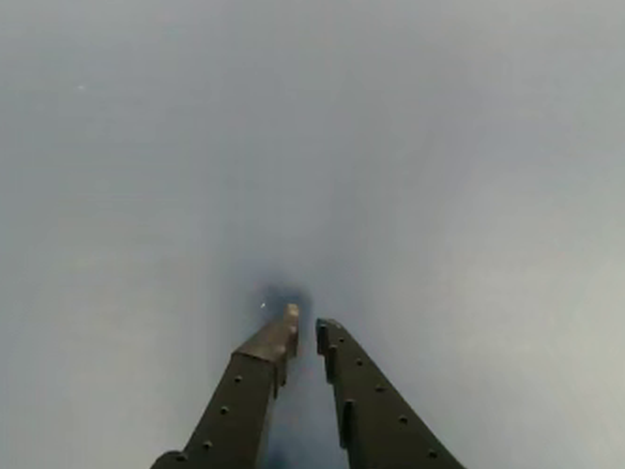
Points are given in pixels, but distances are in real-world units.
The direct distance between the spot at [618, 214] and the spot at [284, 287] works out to 11.4 cm.
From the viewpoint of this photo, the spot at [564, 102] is 15.5 cm away.
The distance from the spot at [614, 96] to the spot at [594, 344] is 8.3 cm.
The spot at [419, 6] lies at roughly 14.8 cm from the camera.
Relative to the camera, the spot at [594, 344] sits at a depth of 16.3 cm.
